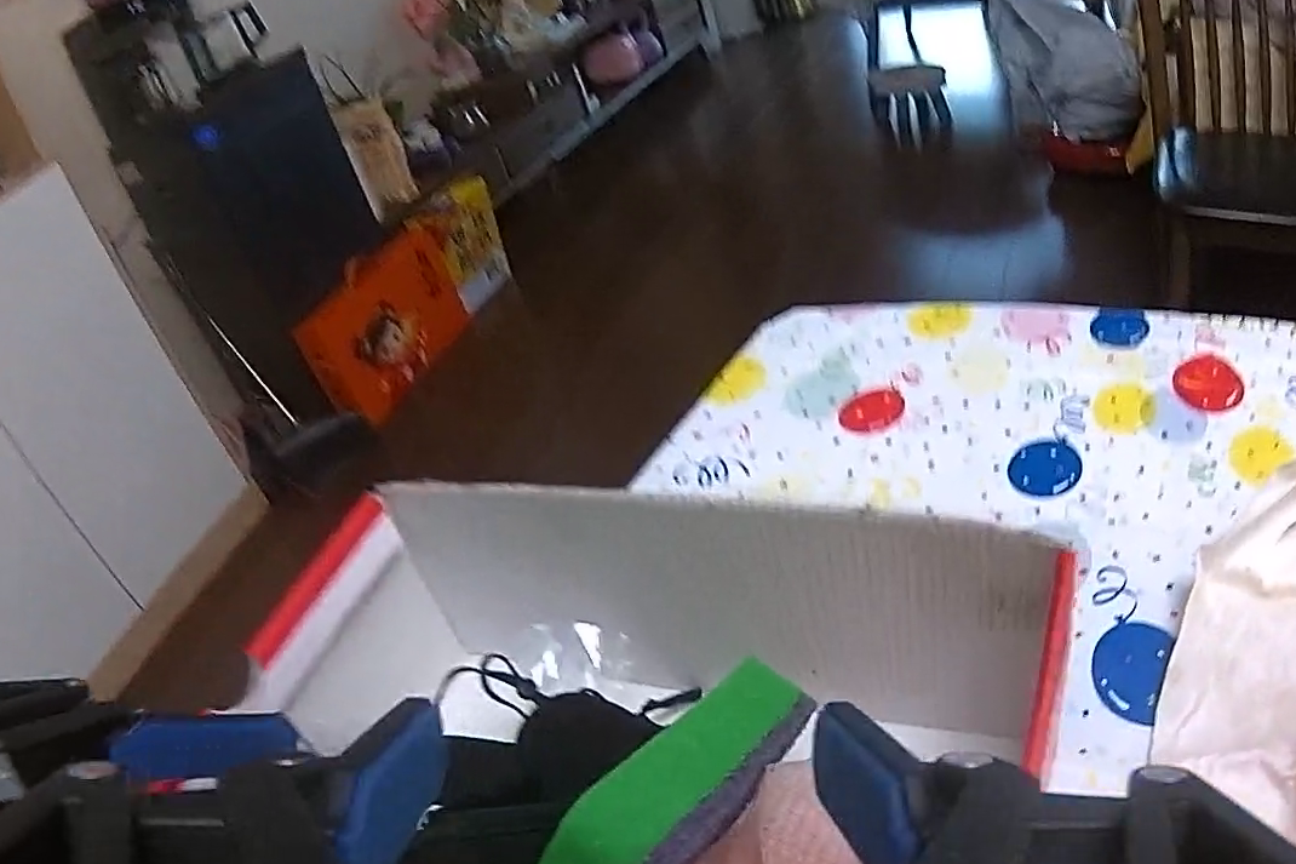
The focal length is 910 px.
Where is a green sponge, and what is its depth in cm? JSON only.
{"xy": [641, 827], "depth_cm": 22.9}
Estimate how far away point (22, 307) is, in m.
1.41
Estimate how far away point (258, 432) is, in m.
2.10
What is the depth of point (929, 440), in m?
0.46
